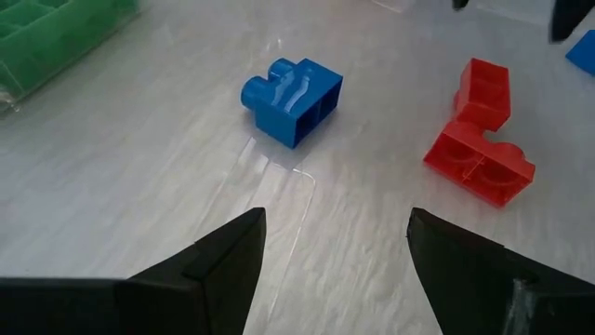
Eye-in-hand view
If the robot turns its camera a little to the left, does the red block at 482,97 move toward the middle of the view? no
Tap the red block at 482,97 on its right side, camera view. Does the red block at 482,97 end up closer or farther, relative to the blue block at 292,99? closer
